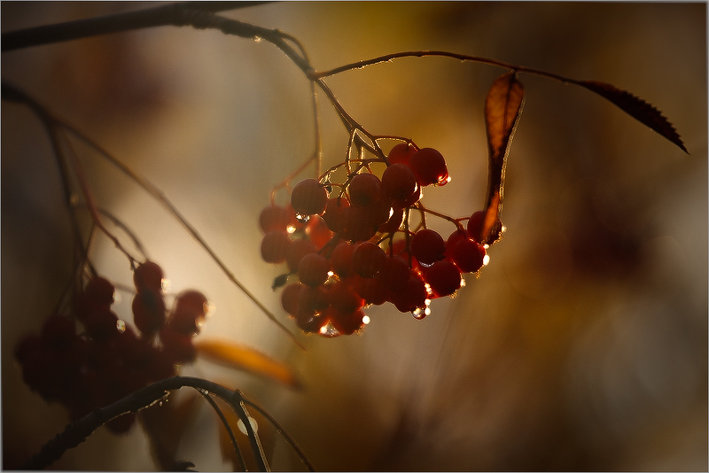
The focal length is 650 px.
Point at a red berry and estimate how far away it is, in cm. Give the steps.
Location: (148, 312)
Edges: (144, 335), (151, 290)
Apparent size = √((151 − 144)² + (335 − 290)²) = 46 px
Real size ≈ 1.3 cm
Depth = focal length × real size / apparent size = 650 × 1.3 / 46 = 18.4 cm
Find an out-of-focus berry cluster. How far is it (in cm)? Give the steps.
Location: (111, 345)
Edges: (27, 383), (206, 300)
Apparent size = √((206 − 27)² + (383 − 300)²) = 197 px
Real size ≈ 5.7 cm
Depth = focal length × real size / apparent size = 650 × 5.7 / 197 = 18.8 cm
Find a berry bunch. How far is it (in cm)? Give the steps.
Location: (367, 244)
Edges: (264, 259), (482, 212)
Apparent size = √((482 − 264)² + (259 − 212)²) = 223 px
Real size ≈ 5.0 cm
Depth = focal length × real size / apparent size = 650 × 5.0 / 223 = 14.6 cm
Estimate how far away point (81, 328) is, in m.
0.19
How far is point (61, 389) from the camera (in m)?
0.19
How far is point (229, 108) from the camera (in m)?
0.25
